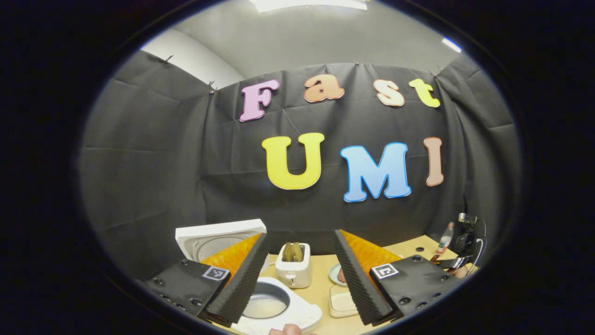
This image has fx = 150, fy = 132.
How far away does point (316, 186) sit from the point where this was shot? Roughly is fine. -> I'd estimate 0.74 meters.
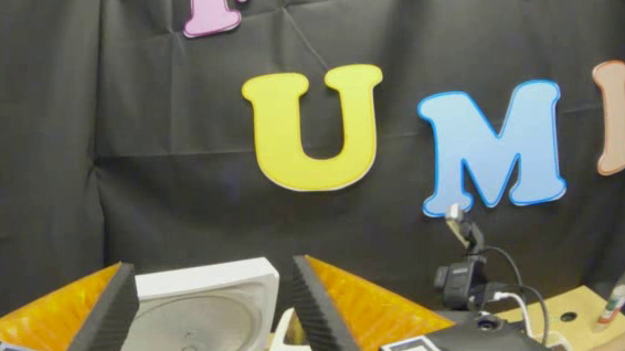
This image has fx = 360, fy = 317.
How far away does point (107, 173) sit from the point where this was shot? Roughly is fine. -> I'd estimate 0.93 meters.
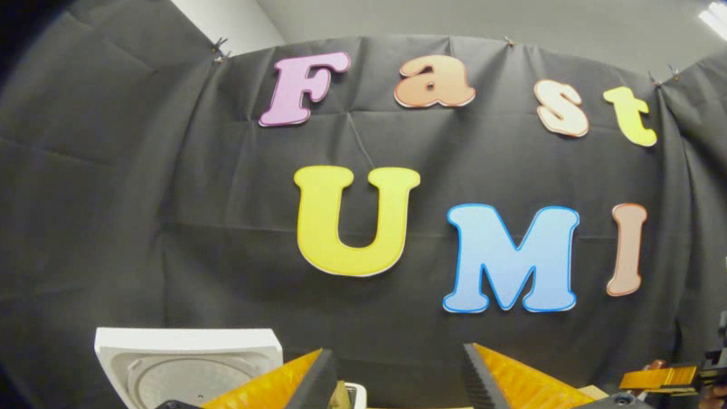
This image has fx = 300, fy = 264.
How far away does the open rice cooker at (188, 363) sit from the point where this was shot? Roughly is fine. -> I'd estimate 0.26 meters.
